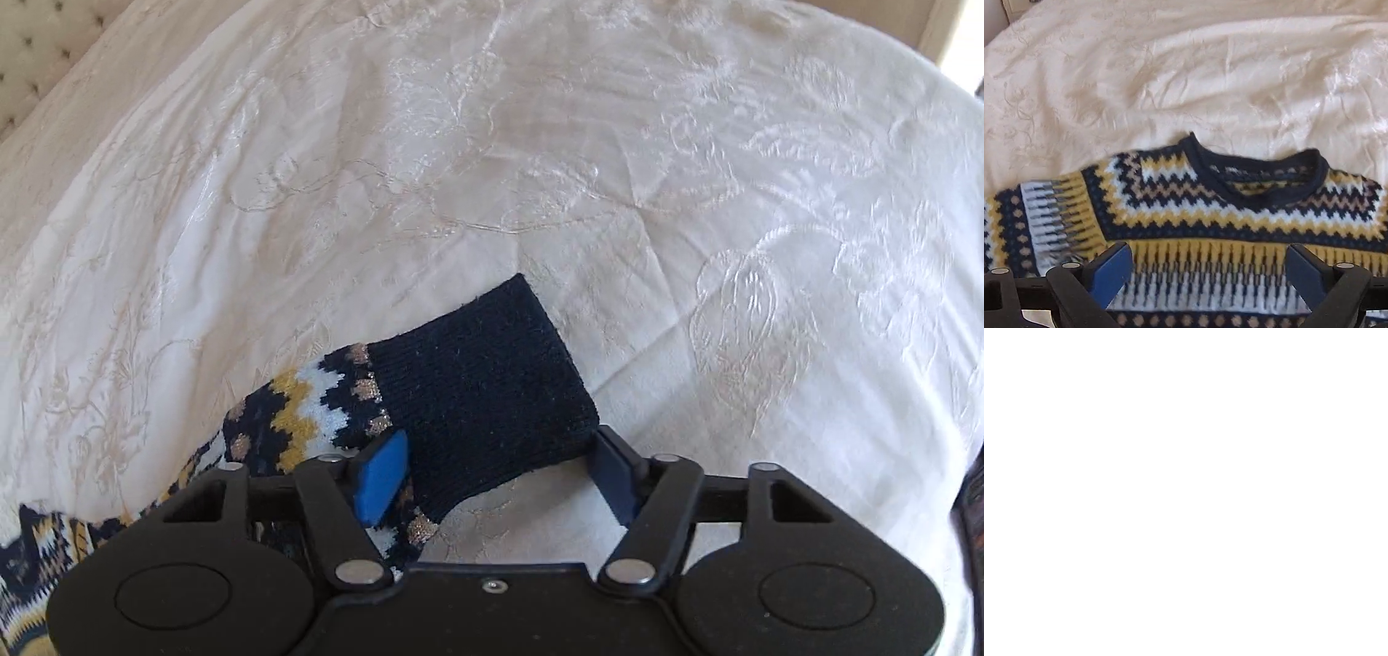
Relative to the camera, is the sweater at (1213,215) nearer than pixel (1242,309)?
Nope
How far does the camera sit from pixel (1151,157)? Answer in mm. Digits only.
429
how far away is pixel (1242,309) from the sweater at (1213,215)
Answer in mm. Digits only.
118
